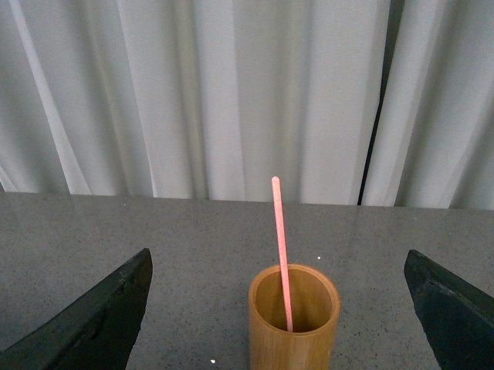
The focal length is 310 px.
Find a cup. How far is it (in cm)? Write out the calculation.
Location: (279, 348)
Endpoints: (249, 316), (338, 316)
Span in the image = 338 − 249 = 89 px
Actual span ≈ 7.5 cm
Distance from the camera = focal length × actual span ÷ span in the image = 310 × 7.5 ÷ 89 = 26.1 cm
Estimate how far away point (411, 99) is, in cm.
52.4
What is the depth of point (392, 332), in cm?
38.4
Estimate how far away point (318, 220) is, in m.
0.598
